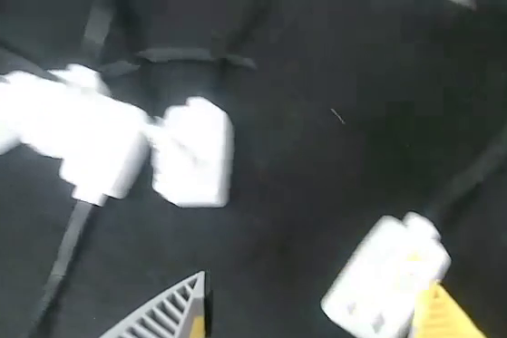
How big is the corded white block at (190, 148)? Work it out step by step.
True size ~ 5.3 cm
Edge pixels: (190, 98), (190, 207)
Apparent size = 207 - 98 = 109 px
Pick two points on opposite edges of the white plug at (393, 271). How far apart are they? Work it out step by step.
True size ~ 5.8 cm
Edge pixels: (352, 334), (427, 221)
Apparent size = sqrt((427 - 352)**2 + (334 - 221)**2) = 136 px
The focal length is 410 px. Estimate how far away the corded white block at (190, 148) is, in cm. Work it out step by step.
Distance = focal length * true size / apparent size = 410 * 5.3 / 109 = 19.9 cm
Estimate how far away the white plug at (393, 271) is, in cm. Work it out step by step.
Distance = focal length * true size / apparent size = 410 * 5.8 / 136 = 17.5 cm
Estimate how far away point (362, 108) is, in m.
0.20
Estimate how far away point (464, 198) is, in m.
0.18
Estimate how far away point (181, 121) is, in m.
0.20
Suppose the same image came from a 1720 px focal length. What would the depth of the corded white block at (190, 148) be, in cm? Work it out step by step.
Distance = focal length * true size / apparent size = 1720 * 5.3 / 109 = 83.6 cm
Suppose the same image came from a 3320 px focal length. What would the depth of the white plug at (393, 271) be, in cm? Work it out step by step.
Distance = focal length * true size / apparent size = 3320 * 5.8 / 136 = 141.6 cm
